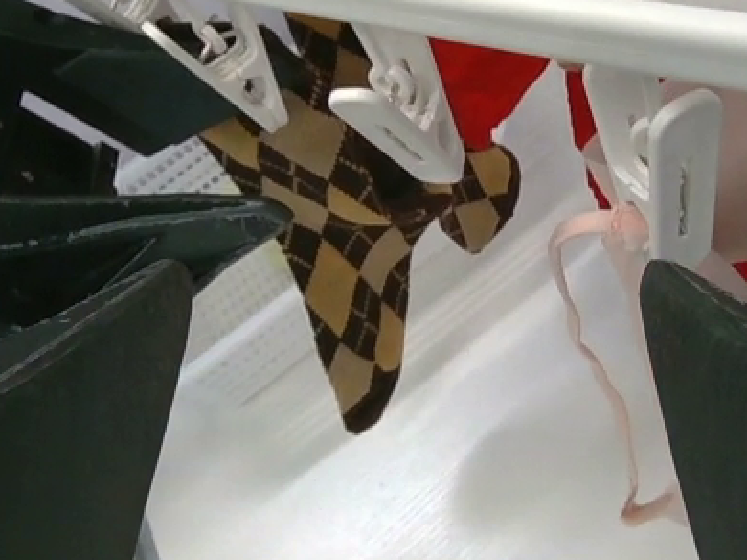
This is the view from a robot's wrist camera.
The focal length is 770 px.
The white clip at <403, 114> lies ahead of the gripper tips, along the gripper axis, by 5.7 cm.
